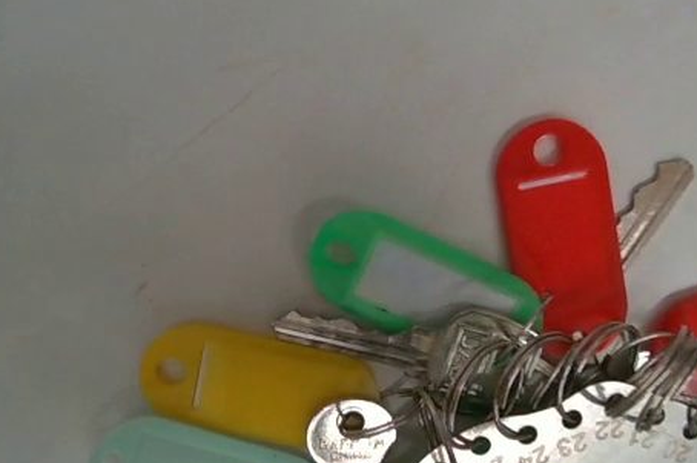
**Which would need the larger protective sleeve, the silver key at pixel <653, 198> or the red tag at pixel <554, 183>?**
the red tag

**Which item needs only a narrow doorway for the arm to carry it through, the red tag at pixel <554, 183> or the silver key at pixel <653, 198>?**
the silver key

